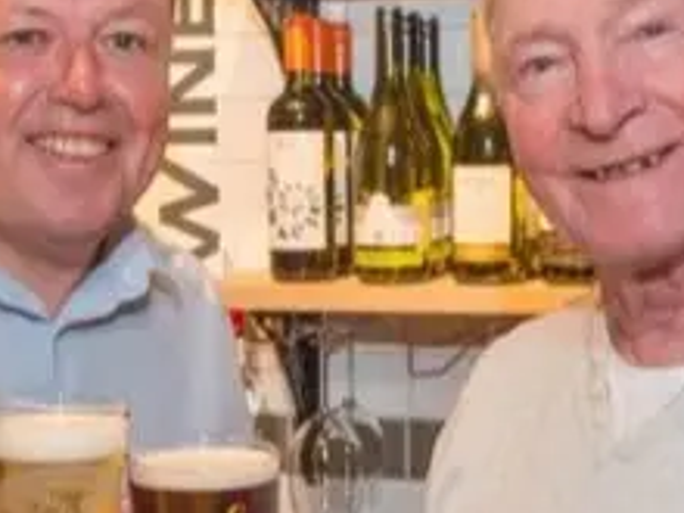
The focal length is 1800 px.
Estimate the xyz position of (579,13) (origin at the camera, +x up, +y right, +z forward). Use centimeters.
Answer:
(17, 17, 131)

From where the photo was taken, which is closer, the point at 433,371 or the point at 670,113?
the point at 670,113

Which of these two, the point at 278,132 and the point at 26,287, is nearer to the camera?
the point at 26,287

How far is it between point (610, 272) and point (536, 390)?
0.41ft

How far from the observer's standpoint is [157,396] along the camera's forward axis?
1.60 metres

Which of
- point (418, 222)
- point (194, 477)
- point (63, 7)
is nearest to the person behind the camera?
point (194, 477)

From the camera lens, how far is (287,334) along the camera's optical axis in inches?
107

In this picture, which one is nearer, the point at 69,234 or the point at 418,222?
the point at 69,234

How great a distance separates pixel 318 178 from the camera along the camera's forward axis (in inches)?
95.0

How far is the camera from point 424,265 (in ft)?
7.90

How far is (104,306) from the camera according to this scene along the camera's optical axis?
1.55m

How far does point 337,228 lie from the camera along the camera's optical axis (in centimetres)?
246

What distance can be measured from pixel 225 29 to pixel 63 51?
1405 mm

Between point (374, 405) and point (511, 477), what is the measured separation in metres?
1.36

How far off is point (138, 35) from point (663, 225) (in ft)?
1.47

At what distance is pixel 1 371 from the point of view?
1486 millimetres

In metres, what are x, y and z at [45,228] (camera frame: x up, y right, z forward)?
(0.02, -0.24, 1.44)

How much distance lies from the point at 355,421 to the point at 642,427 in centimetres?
142

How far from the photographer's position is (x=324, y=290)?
7.80 feet

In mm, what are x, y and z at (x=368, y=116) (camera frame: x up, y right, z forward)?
(200, 38, 2587)

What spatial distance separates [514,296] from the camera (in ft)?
7.51

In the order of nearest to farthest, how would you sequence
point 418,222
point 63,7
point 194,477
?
1. point 194,477
2. point 63,7
3. point 418,222

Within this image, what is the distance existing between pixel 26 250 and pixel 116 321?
13cm
